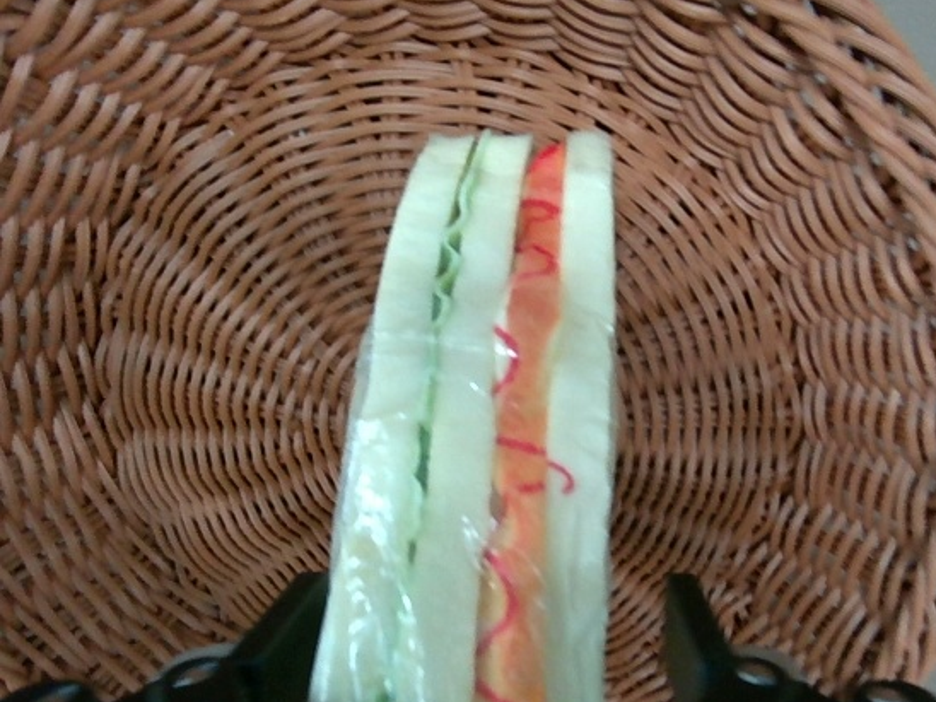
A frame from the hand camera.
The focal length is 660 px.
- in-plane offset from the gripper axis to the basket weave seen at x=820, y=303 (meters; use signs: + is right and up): +0.09, +0.07
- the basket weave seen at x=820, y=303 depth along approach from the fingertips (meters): 0.03
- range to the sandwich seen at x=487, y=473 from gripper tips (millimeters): 55
